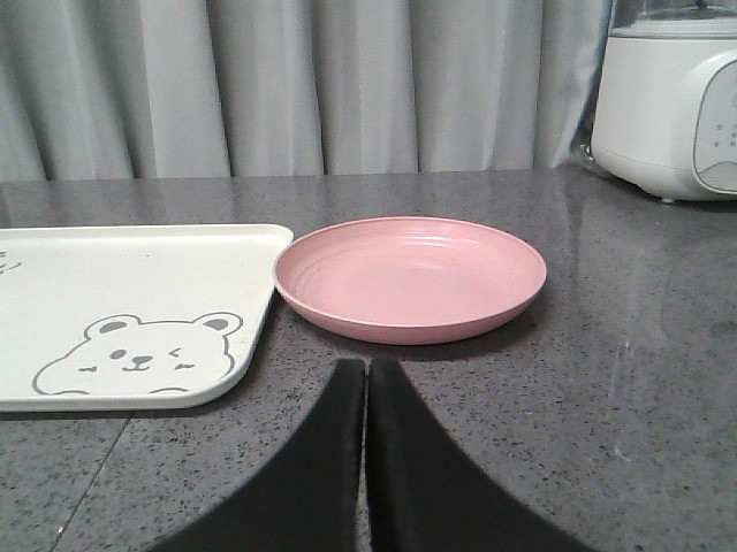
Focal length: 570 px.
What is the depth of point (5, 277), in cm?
47.3
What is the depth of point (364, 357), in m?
0.354
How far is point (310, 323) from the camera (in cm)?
39.2
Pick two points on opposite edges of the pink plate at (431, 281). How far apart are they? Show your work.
Real size ~ 18.5 cm
Opposite edges: (275, 281), (544, 281)
Size in pixels = 544 - 275 = 269 px
